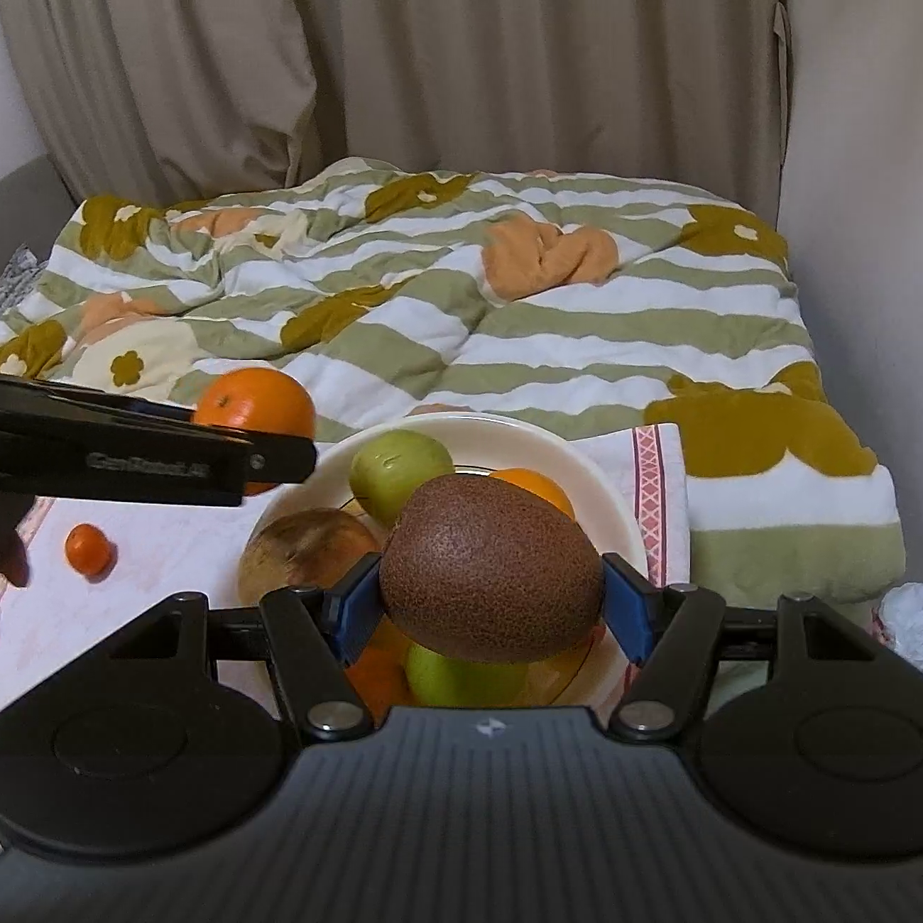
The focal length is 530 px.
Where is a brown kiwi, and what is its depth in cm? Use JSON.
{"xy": [487, 575], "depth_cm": 11.6}
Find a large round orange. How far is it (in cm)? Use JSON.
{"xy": [258, 398], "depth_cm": 20.3}
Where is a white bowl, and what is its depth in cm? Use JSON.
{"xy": [483, 444], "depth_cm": 30.4}
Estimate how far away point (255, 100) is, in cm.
102.1
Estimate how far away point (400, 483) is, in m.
0.260
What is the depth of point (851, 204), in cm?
68.3
